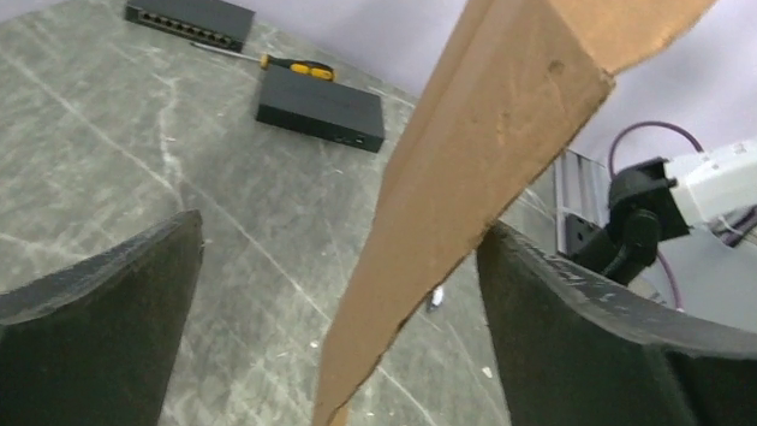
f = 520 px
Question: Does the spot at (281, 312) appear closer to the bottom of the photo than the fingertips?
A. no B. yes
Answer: B

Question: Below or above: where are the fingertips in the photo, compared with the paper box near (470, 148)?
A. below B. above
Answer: A

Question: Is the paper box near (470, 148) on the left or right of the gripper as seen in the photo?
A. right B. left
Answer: A

